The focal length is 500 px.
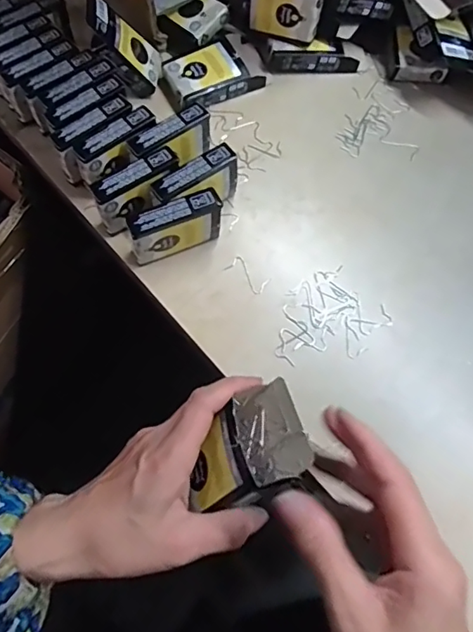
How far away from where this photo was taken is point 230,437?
1.042 feet

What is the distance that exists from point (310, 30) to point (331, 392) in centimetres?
32.3

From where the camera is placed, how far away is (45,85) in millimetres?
390

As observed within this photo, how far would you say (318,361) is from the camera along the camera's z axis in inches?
15.70

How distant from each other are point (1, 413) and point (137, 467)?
0.472 meters

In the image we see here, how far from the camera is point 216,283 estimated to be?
0.411m

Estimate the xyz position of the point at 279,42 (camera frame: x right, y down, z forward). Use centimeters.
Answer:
(4.3, -26.9, 46.2)

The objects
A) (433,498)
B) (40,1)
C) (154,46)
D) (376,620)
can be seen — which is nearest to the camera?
(376,620)

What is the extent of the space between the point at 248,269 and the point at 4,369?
38.1cm

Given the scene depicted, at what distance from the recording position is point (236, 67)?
0.455 metres

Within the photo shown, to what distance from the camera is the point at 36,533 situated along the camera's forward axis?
1.014 ft

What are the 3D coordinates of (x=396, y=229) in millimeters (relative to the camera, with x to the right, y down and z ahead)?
(133, -76, 435)

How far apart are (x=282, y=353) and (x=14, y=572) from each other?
22.1 cm

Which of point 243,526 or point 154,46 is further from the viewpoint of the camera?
point 154,46

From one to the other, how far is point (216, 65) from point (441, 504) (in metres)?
0.395

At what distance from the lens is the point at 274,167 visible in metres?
0.445

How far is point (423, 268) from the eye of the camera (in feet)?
1.406

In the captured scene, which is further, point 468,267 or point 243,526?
point 468,267

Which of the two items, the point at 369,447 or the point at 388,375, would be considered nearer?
the point at 369,447

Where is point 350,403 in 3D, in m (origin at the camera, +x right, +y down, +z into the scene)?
(0.079, 0.058, 0.391)

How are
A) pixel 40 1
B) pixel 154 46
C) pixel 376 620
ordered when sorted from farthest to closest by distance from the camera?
pixel 154 46 > pixel 40 1 > pixel 376 620

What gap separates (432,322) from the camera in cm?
41.5

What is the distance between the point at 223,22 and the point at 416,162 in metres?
0.232
